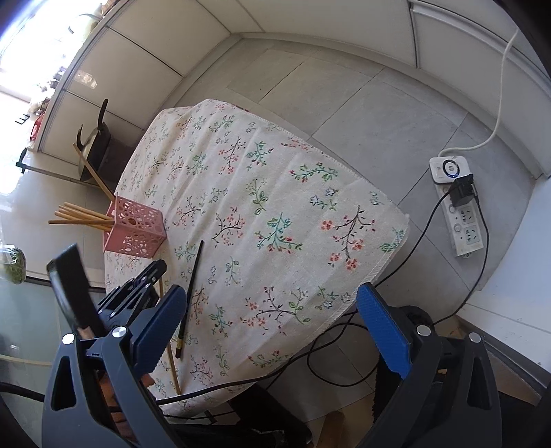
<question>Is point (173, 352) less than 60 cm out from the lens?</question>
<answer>yep</answer>
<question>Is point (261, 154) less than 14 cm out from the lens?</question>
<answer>nope</answer>
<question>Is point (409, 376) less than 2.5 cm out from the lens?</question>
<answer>nope</answer>
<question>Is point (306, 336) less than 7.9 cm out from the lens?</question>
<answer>nope</answer>
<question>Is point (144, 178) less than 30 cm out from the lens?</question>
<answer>nope</answer>
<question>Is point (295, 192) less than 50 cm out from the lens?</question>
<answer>yep</answer>
